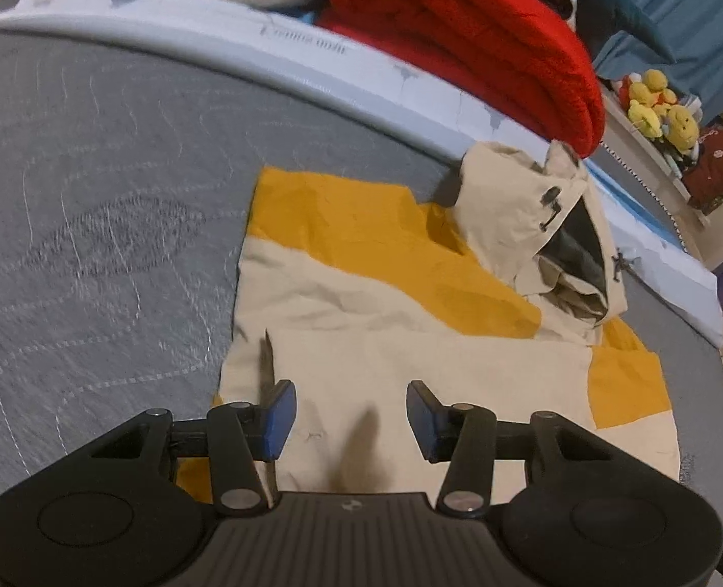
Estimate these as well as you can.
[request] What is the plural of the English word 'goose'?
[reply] Geese
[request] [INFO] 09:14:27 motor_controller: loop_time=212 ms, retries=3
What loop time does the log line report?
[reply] 212 ms
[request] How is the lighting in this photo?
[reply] The lighting is soft and fairly even, with a faint shadow on the garment.
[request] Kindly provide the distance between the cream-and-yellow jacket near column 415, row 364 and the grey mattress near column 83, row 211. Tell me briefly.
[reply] Looks like 27.6 cm.
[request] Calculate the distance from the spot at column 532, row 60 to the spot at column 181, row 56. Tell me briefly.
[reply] Estimated: 52.1 cm.
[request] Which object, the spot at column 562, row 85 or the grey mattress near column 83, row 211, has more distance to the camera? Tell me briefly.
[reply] The spot at column 562, row 85 is further.
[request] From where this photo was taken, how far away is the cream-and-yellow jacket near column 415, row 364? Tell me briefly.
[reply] Roughly 25.3 cm.
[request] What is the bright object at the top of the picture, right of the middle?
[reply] A folded red fabric item
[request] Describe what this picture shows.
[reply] A folded cream and mustard-yellow garment lies on a grey quilted surface in front of a black gripper, with red fabric and small yellow plush toys in the background.
